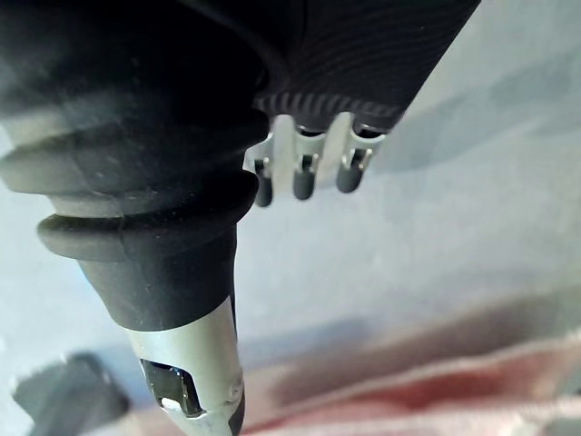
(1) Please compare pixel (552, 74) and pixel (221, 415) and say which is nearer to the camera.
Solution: That's pixel (221, 415).
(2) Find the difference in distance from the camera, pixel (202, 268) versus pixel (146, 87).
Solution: 2.2 centimetres farther.
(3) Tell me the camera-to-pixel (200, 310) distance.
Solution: Close to 6.7 centimetres.
